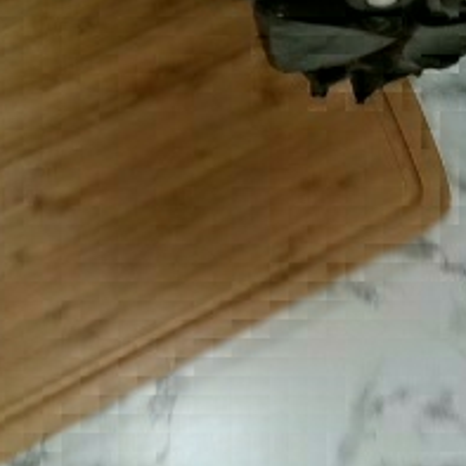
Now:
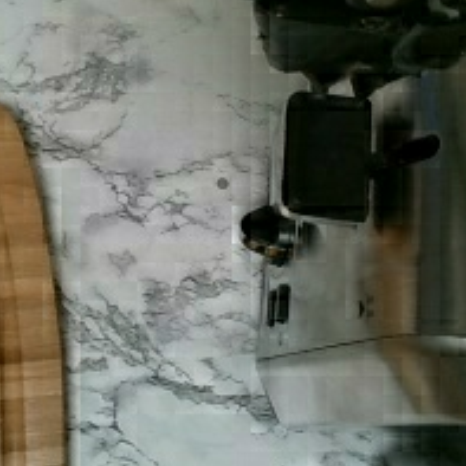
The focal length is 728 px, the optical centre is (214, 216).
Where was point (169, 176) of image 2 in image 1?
out of view
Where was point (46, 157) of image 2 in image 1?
out of view
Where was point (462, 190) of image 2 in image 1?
out of view
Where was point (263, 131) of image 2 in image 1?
out of view
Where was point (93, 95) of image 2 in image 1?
out of view
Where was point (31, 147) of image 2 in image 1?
out of view
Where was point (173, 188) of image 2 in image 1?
out of view
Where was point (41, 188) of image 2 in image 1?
out of view
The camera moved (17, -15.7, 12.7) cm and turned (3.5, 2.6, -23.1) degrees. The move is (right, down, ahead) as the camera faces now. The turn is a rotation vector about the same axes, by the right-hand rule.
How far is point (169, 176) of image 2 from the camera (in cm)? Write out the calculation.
Match in image 1: out of view, so can't triangulate
Estimated depth: about 36.5 cm
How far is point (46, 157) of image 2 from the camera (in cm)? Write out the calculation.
Match in image 1: out of view, so can't triangulate
Estimated depth: about 35.6 cm
